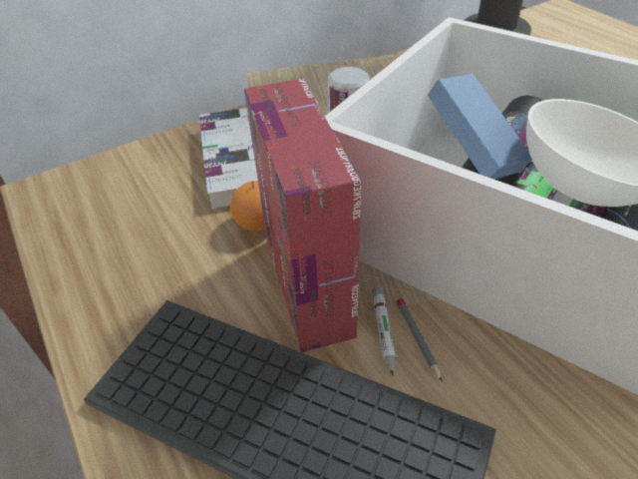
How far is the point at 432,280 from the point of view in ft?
1.864

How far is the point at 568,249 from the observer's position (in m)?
0.440

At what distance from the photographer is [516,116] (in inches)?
24.43

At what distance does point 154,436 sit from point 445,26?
0.585 metres

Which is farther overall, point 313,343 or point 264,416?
point 313,343

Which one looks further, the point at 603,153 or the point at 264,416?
the point at 603,153

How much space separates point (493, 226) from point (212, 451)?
0.317 meters

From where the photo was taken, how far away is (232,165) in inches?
28.32

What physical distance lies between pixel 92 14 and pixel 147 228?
403mm

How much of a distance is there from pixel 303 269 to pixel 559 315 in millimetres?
245

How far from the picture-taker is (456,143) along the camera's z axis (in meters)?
0.780

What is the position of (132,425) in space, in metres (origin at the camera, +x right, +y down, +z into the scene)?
(-0.171, 0.170, 0.481)

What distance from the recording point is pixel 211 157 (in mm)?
734

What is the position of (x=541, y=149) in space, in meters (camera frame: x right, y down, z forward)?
(0.211, -0.085, 0.497)

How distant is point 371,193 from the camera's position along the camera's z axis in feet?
1.778

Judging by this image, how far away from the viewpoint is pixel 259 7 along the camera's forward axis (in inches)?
38.60

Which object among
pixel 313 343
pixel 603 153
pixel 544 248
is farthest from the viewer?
pixel 603 153

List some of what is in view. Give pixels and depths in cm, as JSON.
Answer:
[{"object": "marker", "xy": [384, 327], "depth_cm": 54.0}, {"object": "block", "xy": [479, 127], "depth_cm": 54.9}]
